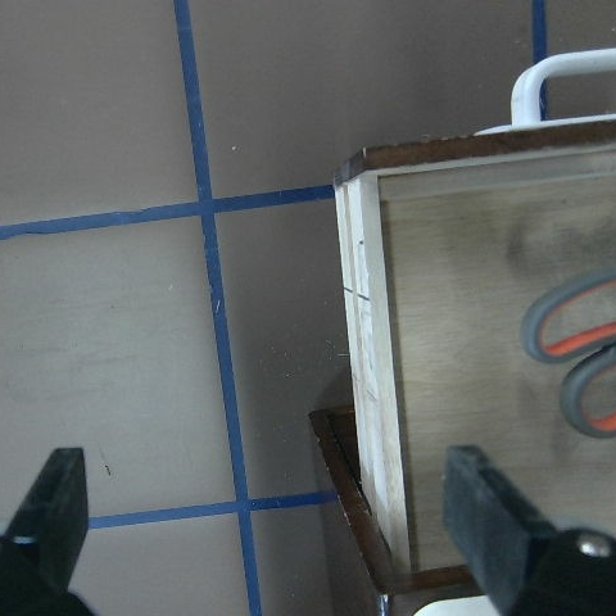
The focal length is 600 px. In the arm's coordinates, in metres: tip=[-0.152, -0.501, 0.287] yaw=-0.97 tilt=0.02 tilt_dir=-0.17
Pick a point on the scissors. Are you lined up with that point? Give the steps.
Scissors: at (603, 339)
Spot straight below the gripper: (240, 284)
Error right in the image ≈ 0.193 m
Error up in the image ≈ -0.014 m
Image right, in the arm's axes = (cos(yaw), sin(yaw)) = (cos(-0.97), sin(-0.97)) = (0.565, -0.825)
Image up, in the arm's axes = (-sin(yaw), cos(yaw)) = (0.825, 0.565)
Move = error right * image right + error up * image up = 0.193 * (0.565, -0.825) + (-0.014) * (0.825, 0.565) = (0.097, -0.167) m
Goal = tip + move = (-0.152, -0.501) + (0.097, -0.167) = (-0.055, -0.668) m
Distance to move = sqrt(0.097^2 + (-0.167)^2) = 0.193 m
Lined up (within 0.02 m)? 0.193 >= 0.02, so no
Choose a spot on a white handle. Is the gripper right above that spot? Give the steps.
White handle: at (601, 60)
Spot straight below the gripper: (240, 284)
Error right in the image ≈ 0.163 m
Error up in the image ≈ 0.125 m
Image right, in the arm's axes = (cos(yaw), sin(yaw)) = (cos(-0.97), sin(-0.97)) = (0.565, -0.825)
Image up, in the arm's axes = (-sin(yaw), cos(yaw)) = (0.825, 0.565)
Move = error right * image right + error up * image up = 0.163 * (0.565, -0.825) + 0.125 * (0.825, 0.565) = (0.195, -0.064) m
Goal = tip + move = (-0.152, -0.501) + (0.195, -0.064) = (0.043, -0.565) m
Distance to move = sqrt(0.195^2 + (-0.064)^2) = 0.205 m
Lined up (within 0.02 m)? 0.205 >= 0.02, so no
